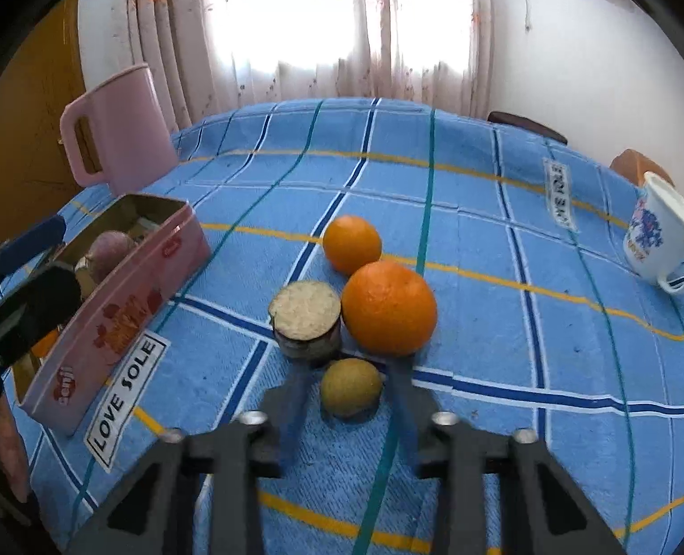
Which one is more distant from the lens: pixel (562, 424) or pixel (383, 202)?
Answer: pixel (383, 202)
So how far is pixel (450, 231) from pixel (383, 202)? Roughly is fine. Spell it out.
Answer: six centimetres
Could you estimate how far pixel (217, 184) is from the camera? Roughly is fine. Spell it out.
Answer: twenty-nine centimetres
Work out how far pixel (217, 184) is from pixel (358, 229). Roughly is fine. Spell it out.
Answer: twenty-two centimetres
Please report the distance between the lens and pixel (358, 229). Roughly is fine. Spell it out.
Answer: sixteen centimetres
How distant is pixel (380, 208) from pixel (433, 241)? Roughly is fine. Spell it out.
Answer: six centimetres
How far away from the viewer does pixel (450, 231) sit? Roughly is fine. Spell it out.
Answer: twenty centimetres
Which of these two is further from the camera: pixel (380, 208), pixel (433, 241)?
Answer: pixel (380, 208)
